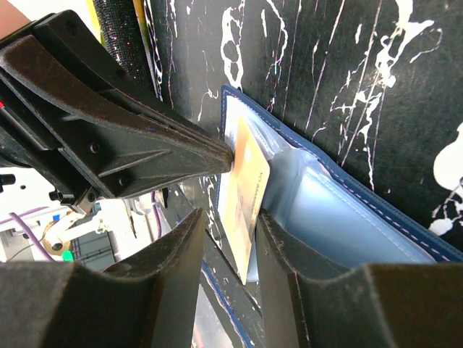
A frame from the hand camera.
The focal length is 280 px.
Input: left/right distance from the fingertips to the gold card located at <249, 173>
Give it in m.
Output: 0.011 right
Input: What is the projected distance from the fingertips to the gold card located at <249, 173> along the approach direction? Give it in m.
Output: 0.012
